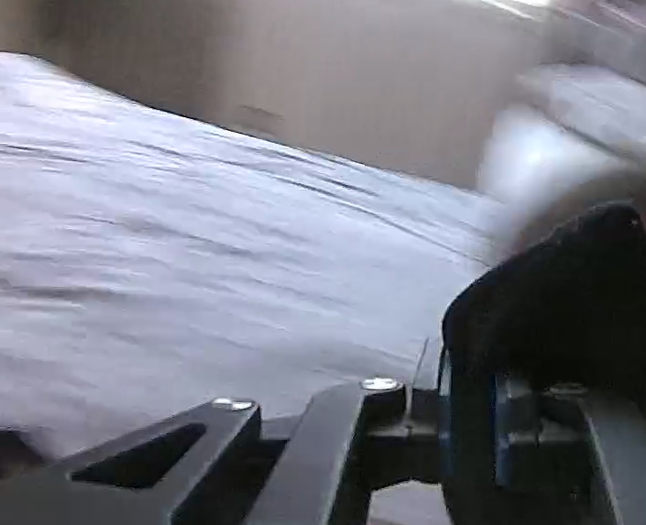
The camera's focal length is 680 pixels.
Pick the farther one: the spot at (595, 1) or the spot at (339, 74).
Answer:
spot at (339, 74)
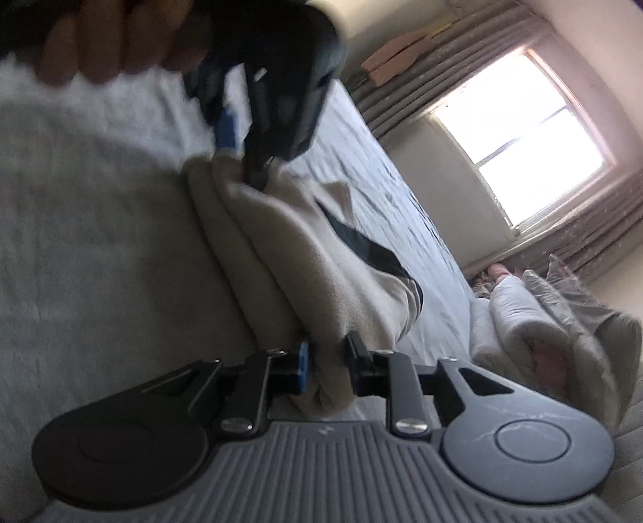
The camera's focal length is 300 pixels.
Pick the farther one: the spot at (520, 137) or the spot at (370, 168).
Answer:
spot at (520, 137)
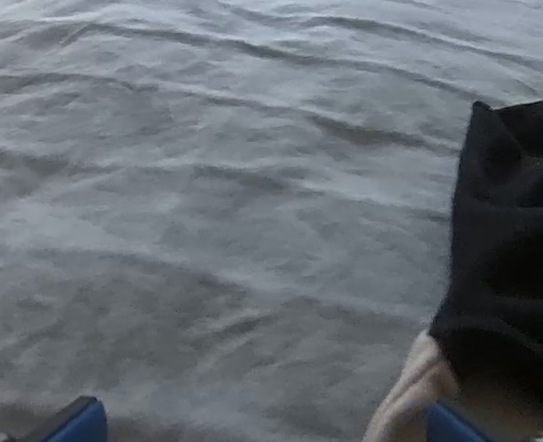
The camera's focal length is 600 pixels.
Pick the farther one: the spot at (75, 175) or the spot at (490, 287).
Answer:
spot at (75, 175)
